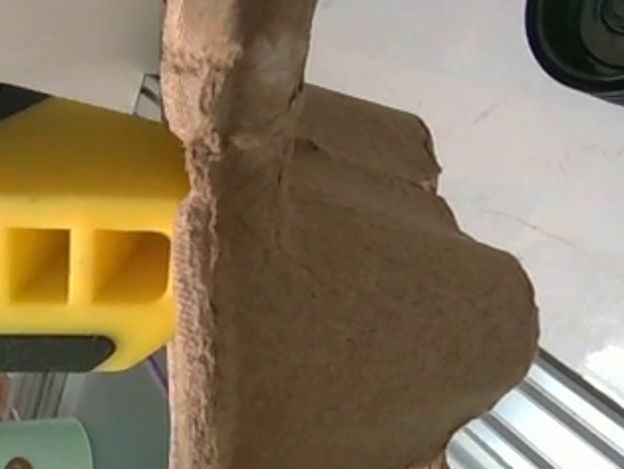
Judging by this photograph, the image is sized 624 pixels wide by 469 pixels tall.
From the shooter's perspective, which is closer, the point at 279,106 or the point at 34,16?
the point at 279,106

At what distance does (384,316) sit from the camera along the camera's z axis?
0.290 feet

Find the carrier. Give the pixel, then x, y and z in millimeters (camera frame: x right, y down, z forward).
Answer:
(372,275), at (6, 5, 89)

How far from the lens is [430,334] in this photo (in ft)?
0.305

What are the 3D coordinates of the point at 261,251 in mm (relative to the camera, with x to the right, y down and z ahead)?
(-5, 2, 77)

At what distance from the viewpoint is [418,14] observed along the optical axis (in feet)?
1.730

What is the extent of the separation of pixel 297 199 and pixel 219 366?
2.5 centimetres

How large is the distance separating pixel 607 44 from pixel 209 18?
1.181ft

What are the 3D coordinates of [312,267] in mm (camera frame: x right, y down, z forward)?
(0, 3, 83)

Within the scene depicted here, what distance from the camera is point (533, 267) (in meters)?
0.451

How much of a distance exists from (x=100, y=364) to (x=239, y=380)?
38 mm

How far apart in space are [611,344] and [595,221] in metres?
0.063

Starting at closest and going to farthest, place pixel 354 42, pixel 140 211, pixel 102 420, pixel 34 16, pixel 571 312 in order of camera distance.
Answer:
1. pixel 140 211
2. pixel 571 312
3. pixel 354 42
4. pixel 34 16
5. pixel 102 420

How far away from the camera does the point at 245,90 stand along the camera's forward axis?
0.066 meters

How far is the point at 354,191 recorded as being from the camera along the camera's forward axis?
0.101 m

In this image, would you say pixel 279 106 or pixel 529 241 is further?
pixel 529 241

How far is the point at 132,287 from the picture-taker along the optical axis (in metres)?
0.103

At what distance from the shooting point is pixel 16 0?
0.675m
